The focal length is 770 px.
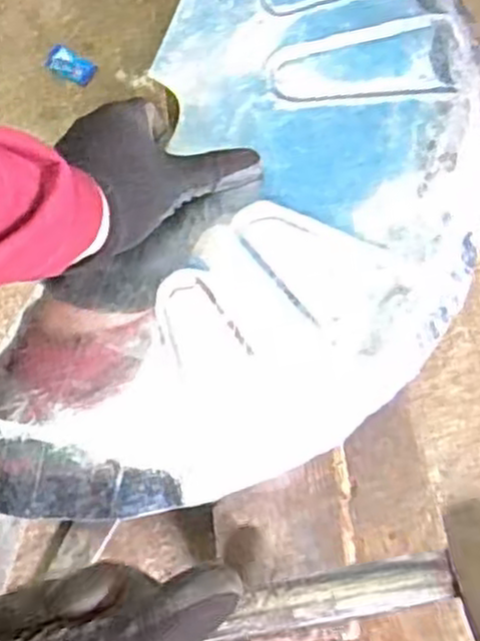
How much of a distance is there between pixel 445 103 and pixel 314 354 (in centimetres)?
20.2

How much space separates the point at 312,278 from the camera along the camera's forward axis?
0.485m

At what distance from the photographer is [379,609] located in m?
0.294

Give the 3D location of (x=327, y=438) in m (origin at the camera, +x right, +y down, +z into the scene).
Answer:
(0.050, 0.067, 0.452)

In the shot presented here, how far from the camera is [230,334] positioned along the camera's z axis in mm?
474

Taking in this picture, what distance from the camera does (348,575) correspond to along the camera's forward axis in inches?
11.80

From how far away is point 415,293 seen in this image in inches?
19.00

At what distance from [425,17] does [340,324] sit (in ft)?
0.797

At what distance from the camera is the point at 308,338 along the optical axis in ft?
1.547

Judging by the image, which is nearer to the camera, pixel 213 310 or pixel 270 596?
pixel 270 596

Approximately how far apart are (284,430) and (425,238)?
0.153 meters

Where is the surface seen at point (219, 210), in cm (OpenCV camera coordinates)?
(-1.4, -7.4, 51.5)

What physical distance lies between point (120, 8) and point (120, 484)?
46.9 centimetres

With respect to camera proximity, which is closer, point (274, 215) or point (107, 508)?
point (107, 508)

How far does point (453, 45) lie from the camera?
54.3 centimetres

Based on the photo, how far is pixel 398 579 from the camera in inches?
11.54

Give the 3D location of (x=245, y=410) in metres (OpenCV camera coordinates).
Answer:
(0.003, 0.053, 0.461)

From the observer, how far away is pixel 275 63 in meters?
0.551

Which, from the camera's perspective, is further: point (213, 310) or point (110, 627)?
point (213, 310)

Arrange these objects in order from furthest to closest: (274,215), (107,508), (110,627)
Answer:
(274,215), (107,508), (110,627)

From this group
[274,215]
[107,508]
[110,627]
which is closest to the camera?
[110,627]

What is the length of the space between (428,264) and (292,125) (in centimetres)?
13.7

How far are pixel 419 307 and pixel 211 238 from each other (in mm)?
137
